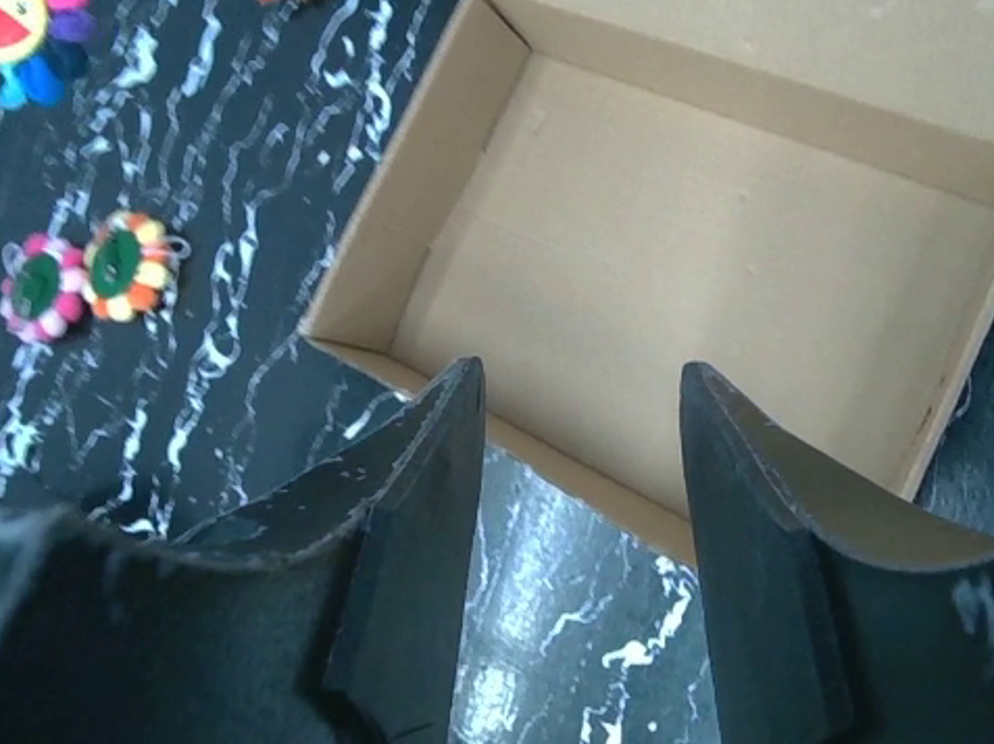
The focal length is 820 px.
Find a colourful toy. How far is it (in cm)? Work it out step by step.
Position in the image: (42, 305)
Edge pixels: (42, 234), (42, 340)
Size in the image = 340 - 234 = 106 px
Physical size ≈ 6.8 cm
Depth = focal length × physical size / size in the image = 820 × 6.8 / 106 = 52.6 cm
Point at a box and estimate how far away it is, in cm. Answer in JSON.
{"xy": [690, 138], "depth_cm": 39.3}
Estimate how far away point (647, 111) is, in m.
0.403
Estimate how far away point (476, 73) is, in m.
0.400
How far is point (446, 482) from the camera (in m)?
0.109
